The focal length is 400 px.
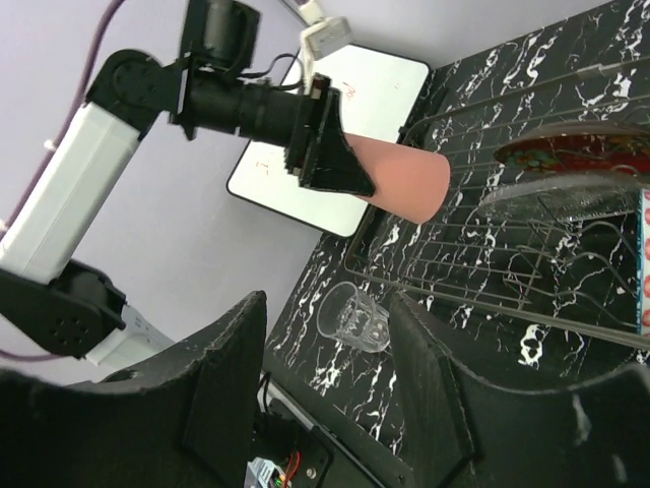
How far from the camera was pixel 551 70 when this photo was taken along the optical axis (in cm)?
59.6

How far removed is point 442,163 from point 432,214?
0.06m

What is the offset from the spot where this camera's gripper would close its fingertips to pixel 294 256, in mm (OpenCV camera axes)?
(-80, 0, 785)

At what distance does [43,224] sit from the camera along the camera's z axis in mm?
372

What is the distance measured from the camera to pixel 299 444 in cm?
60.0

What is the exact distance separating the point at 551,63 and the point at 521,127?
12.1 cm

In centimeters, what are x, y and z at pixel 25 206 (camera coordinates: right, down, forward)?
(-28.4, -3.9, 36.9)

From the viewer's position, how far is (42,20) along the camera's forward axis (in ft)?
2.10

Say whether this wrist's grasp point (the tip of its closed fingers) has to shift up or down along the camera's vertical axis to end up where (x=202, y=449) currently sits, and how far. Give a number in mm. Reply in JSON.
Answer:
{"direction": "down", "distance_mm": 20}

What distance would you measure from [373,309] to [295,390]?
0.756 ft

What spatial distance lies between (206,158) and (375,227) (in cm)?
37.3

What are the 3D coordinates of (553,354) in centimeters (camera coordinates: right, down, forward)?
(22.6, 10.7, 39.7)

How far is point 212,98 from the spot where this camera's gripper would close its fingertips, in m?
0.31

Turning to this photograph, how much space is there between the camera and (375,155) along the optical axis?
0.43 meters

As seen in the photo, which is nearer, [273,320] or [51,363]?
[51,363]

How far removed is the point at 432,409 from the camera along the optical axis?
0.284 ft

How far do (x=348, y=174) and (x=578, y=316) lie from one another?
27.4cm

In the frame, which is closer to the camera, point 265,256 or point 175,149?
point 175,149

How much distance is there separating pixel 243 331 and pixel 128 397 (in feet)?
0.20

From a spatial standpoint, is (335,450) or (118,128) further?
(335,450)

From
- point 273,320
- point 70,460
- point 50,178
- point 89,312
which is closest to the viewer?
point 70,460

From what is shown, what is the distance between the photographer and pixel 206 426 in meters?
0.08

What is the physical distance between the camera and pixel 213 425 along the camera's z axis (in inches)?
3.33

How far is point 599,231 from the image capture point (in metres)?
0.42

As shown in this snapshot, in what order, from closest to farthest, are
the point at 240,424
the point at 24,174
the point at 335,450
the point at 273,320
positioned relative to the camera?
the point at 240,424, the point at 335,450, the point at 24,174, the point at 273,320

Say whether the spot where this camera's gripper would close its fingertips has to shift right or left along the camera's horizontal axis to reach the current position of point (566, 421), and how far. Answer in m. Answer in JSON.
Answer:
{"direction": "right", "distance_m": 0.028}

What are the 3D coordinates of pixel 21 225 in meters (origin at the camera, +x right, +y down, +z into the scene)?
(-0.287, -0.022, 0.367)
